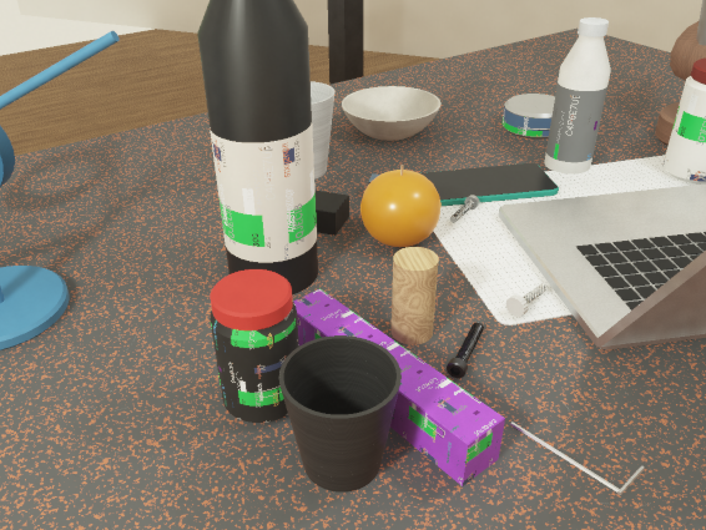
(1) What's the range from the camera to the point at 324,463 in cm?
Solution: The camera is 43.5 centimeters from the point at 324,463.
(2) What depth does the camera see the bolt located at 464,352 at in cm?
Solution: 55.7 centimeters from the camera.
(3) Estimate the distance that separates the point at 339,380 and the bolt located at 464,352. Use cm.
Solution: Around 12.7 centimeters, point to point.
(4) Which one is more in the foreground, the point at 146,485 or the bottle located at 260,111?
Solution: The point at 146,485 is closer to the camera.
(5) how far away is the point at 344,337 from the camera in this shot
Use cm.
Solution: Approximately 46.4 centimeters.
